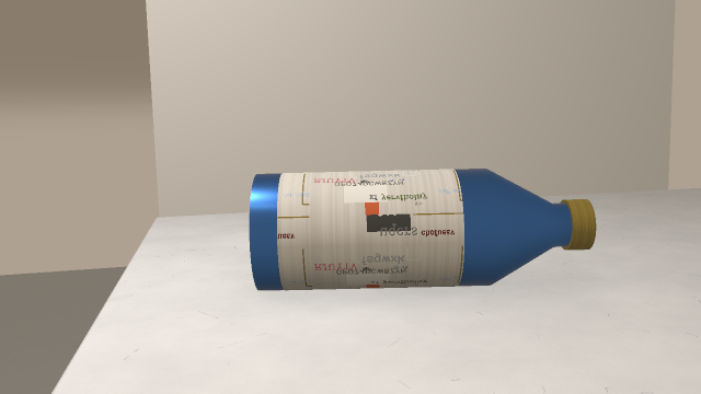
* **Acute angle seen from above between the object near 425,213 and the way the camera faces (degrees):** 90
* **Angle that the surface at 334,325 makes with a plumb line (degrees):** 90
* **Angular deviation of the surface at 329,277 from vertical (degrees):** 40
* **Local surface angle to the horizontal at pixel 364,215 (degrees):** 67
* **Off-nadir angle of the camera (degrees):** 83
